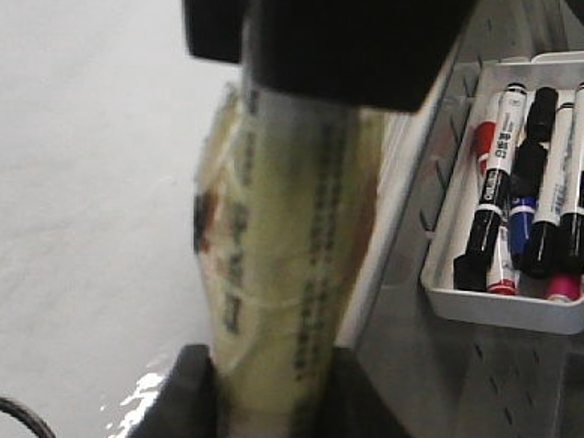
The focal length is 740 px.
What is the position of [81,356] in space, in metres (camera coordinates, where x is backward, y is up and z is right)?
(-0.194, -0.036, -0.055)

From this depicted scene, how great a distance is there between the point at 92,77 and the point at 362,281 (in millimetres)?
109

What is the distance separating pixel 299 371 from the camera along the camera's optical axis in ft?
0.297

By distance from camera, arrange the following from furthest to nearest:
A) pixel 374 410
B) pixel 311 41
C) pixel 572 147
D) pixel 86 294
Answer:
pixel 572 147 > pixel 86 294 > pixel 374 410 > pixel 311 41

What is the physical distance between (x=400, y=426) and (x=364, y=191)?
29 mm

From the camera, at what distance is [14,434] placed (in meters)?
0.180

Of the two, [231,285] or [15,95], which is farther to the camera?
[15,95]

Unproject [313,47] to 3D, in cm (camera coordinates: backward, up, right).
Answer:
(-7.2, 1.7, 0.2)

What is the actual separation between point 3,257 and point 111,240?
1.17 inches

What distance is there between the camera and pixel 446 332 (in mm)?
447

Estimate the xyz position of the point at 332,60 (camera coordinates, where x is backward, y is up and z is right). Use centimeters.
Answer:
(-7.3, 1.6, 0.4)

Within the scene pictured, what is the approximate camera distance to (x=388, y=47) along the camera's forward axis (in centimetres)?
7.4

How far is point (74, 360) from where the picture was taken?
0.634 feet

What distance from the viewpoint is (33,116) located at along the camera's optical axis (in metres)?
0.218

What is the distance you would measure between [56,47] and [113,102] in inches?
1.00

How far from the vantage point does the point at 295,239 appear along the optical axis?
0.081m

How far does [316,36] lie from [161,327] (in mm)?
149

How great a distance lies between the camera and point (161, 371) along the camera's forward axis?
0.662 feet

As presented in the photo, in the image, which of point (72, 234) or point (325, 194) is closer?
point (325, 194)

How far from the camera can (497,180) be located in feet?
1.453

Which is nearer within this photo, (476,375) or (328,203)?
(328,203)

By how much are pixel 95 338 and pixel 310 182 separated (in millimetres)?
136

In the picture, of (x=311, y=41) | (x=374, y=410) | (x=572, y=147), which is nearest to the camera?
(x=311, y=41)
